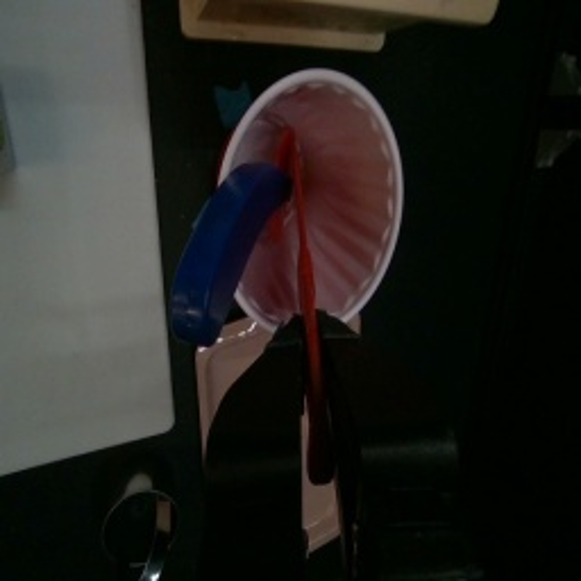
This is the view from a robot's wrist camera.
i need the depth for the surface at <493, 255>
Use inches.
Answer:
16.3
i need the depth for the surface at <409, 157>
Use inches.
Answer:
13.2
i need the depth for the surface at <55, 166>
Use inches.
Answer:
9.1
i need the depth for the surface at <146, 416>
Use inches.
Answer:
11.7
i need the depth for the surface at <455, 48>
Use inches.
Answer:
12.8
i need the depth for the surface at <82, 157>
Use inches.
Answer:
9.2
